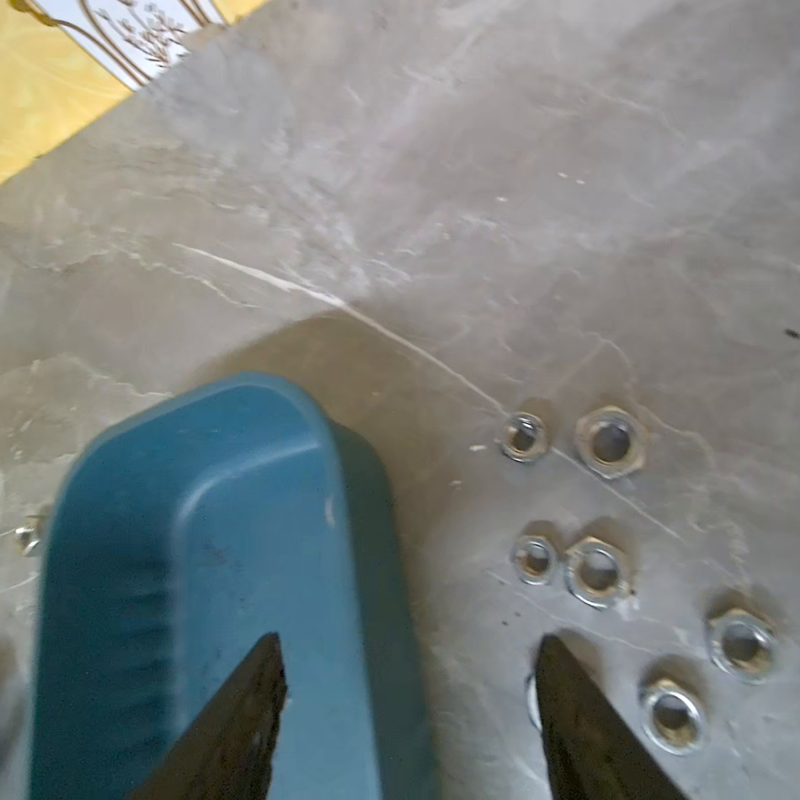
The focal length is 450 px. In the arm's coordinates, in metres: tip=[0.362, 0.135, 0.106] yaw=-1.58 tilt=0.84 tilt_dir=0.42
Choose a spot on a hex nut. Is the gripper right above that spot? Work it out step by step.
Hex nut: at (741, 635)
Going straight down, the gripper lands at: (507, 604)
Gap right in the picture ≈ 0.077 m
Gap up in the picture ≈ -0.004 m
Picture right, in the arm's axes = (cos(yaw), sin(yaw)) = (cos(-1.58), sin(-1.58)) = (-0.009, -1.000)
Picture up, in the arm's axes = (-sin(yaw), cos(yaw)) = (1.000, -0.009)
Move = gap right × picture right + gap up × picture up = 0.077 × (-0.009, -1.000) + (-0.004) × (1.000, -0.009) = (-0.005, -0.077) m
Goal = tip + move = (0.362, 0.135) + (-0.005, -0.077) = (0.357, 0.058) m
Length of the move = √((-0.005)² + (-0.077)²) = 0.077 m
Lined up (within 0.02 m)? 0.077 ≥ 0.02, so no
